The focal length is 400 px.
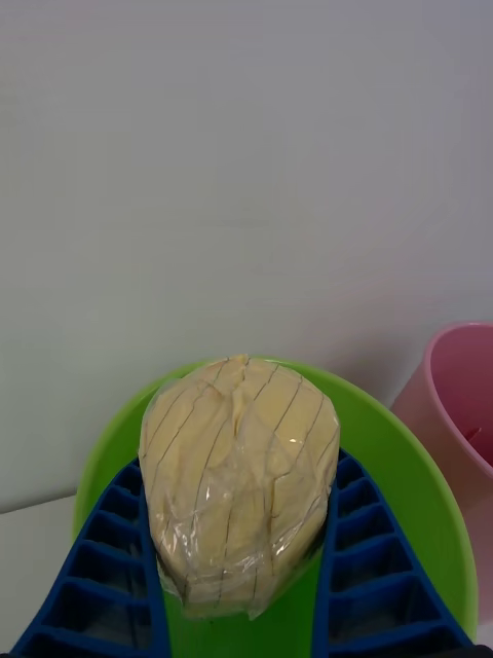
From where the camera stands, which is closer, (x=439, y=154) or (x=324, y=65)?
(x=324, y=65)

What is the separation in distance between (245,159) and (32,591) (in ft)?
1.179

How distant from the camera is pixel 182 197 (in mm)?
249

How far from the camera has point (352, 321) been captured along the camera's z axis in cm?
37.8

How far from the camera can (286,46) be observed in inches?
8.56

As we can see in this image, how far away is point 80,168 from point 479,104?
273 mm

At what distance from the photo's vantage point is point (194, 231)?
26.5 centimetres

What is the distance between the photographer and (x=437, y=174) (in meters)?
0.309

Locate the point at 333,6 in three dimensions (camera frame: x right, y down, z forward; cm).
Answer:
(4.7, -17.3, 21.4)

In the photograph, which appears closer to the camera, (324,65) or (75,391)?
(324,65)

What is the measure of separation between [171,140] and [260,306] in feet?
0.473

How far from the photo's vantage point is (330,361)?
15.83 inches

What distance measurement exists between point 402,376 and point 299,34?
14.25 inches

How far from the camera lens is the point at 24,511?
358mm

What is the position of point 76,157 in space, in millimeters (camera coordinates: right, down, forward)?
(-89, -92, 213)

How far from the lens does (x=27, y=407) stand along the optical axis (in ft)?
0.994

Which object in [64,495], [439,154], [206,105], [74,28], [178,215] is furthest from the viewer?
[64,495]
